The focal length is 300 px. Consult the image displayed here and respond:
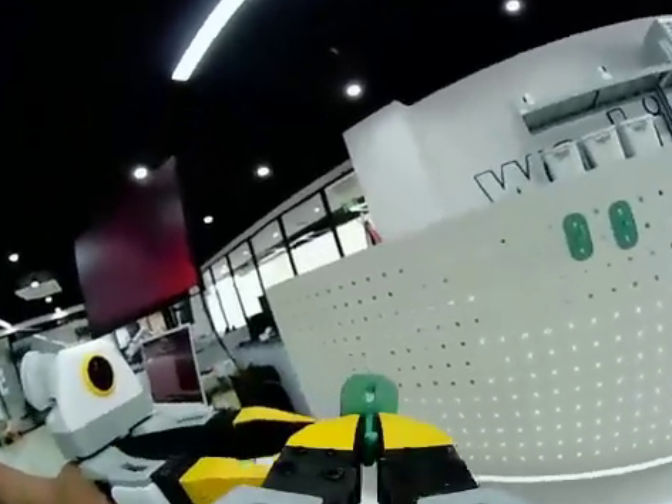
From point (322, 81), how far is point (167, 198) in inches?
106.33

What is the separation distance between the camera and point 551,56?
1764 mm

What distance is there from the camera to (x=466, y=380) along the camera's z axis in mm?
310

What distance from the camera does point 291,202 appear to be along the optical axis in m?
4.817

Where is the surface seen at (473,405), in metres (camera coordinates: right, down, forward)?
(0.166, 0.187, 0.307)

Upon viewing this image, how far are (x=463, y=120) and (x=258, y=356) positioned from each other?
2.929 metres

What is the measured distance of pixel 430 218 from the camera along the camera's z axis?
8.338 feet

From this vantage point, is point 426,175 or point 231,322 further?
point 231,322

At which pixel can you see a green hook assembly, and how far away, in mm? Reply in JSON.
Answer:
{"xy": [368, 395], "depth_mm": 118}

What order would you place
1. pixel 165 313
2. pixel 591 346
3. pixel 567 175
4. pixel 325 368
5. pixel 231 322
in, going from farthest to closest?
pixel 231 322
pixel 567 175
pixel 165 313
pixel 325 368
pixel 591 346

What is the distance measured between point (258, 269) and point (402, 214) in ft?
12.143

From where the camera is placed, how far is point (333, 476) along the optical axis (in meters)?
0.060

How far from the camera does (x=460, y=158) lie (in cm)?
252.7

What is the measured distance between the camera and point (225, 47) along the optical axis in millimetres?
1933

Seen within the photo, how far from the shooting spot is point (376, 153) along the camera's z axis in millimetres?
2828

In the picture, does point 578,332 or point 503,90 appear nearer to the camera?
point 578,332

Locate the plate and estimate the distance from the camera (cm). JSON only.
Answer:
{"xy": [536, 350], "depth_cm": 25.2}

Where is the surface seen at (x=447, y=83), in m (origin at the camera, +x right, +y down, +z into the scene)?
(1.036, -1.685, 2.475)

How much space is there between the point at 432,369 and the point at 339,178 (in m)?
3.905
